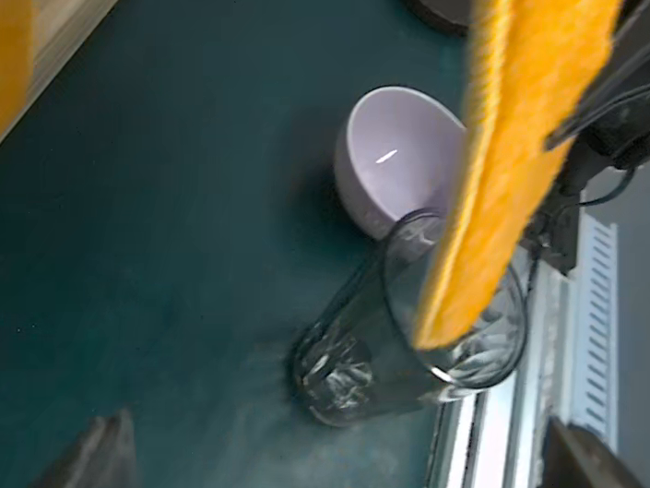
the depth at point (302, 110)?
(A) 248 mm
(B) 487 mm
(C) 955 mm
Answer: B
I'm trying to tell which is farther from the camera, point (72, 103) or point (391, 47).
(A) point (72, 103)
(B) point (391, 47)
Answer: B
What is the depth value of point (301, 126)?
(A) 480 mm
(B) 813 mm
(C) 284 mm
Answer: A
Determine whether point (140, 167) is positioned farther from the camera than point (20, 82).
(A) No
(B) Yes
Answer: B
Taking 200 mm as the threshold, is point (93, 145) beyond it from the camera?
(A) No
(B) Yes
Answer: B
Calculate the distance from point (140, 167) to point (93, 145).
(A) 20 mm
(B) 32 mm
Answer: B
